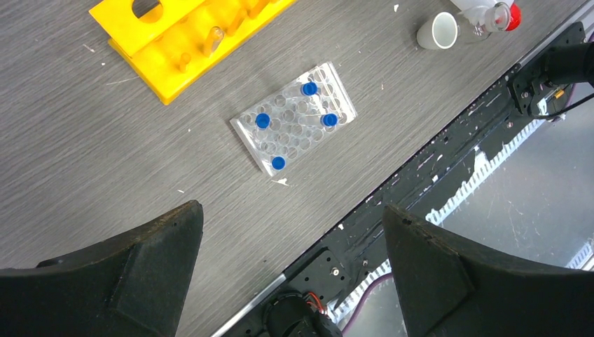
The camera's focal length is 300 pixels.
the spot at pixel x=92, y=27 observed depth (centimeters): 28.9
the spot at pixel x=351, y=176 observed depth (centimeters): 42.4
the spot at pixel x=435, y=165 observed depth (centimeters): 47.5
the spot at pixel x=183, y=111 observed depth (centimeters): 33.0
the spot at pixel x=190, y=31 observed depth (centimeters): 30.7
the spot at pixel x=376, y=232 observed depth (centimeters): 45.2
